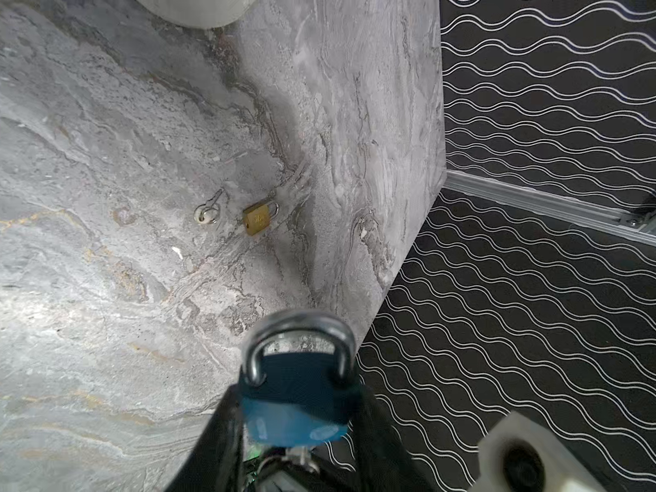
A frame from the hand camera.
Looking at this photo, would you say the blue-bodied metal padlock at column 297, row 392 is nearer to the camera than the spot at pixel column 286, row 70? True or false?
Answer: True.
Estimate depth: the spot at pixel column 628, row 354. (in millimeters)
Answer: 577 millimeters.
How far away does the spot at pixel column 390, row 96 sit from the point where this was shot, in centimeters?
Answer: 39.3 centimeters.
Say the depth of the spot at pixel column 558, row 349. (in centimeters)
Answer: 61.5 centimeters.
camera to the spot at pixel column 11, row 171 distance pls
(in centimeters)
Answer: 12.3 centimeters.
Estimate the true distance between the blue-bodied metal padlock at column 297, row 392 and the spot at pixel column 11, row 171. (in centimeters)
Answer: 17.5 centimeters.
